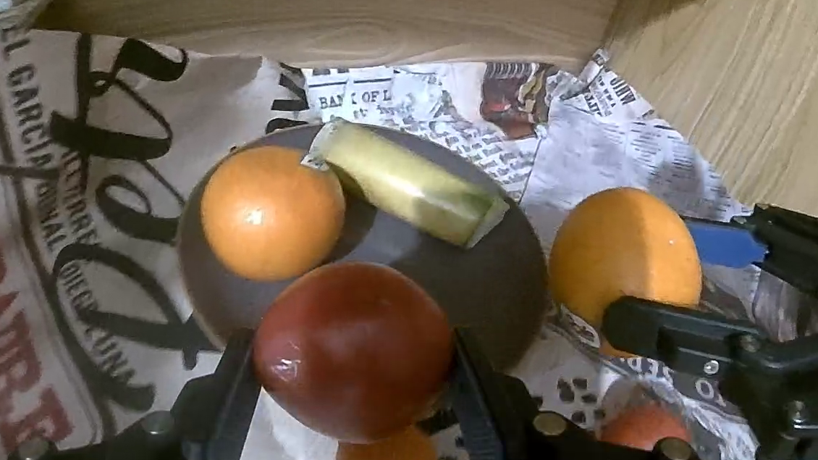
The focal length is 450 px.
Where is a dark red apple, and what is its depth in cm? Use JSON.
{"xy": [353, 346], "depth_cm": 9.3}
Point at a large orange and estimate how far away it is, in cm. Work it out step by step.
Position in the image: (273, 216)
Edge pixels: (200, 213), (344, 213)
Size in pixels = 344 - 200 = 144 px
True size ~ 6.3 cm
Distance from the camera = focal length * true size / size in pixels = 450 * 6.3 / 144 = 19.7 cm
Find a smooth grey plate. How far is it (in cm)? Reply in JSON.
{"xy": [490, 287], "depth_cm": 23.0}
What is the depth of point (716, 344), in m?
0.092
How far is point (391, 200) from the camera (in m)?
0.246
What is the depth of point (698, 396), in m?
0.191
